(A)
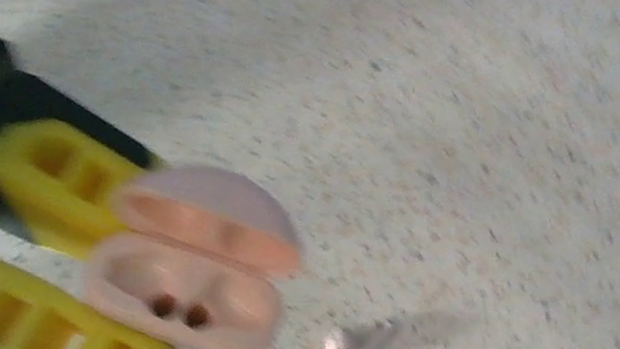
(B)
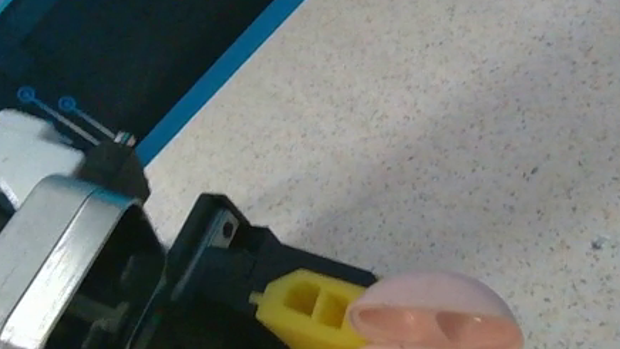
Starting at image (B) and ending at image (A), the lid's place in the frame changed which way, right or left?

Left

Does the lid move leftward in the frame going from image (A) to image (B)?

No

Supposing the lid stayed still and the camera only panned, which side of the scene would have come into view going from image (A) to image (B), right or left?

Left

